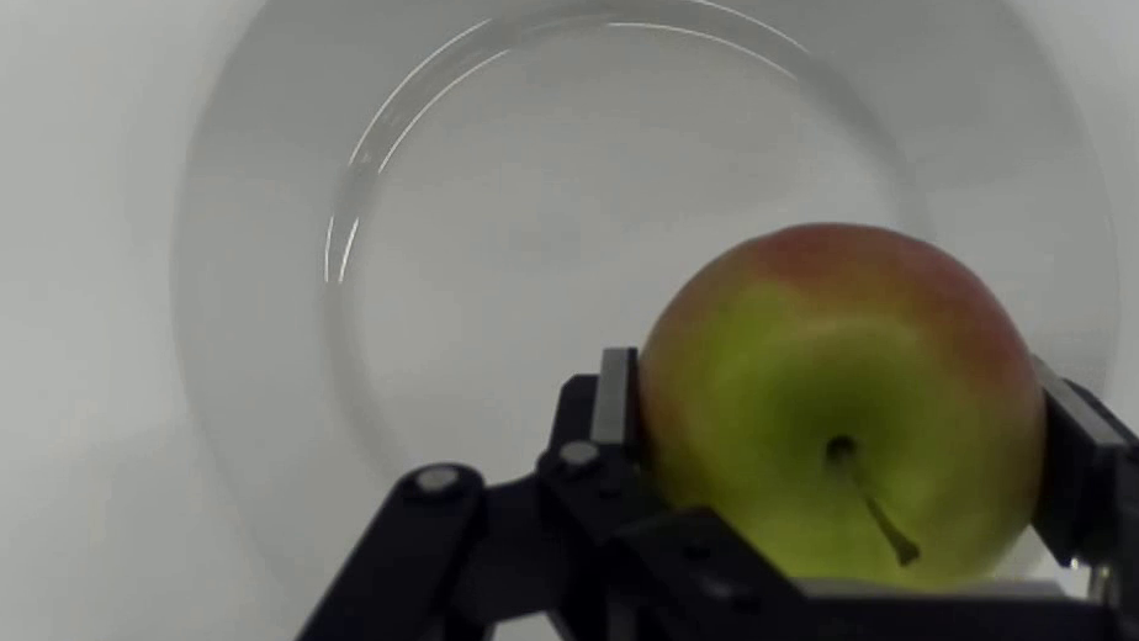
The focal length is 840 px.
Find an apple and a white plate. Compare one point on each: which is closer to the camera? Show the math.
Apple: at (845, 401), depth ≈ 13.1 cm
White plate: at (584, 206), depth ≈ 24.1 cm
Comparison: 13.1 < 24.1
Answer: apple
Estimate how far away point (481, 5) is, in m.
0.232
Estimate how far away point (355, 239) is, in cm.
25.0
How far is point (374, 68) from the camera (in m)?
0.237
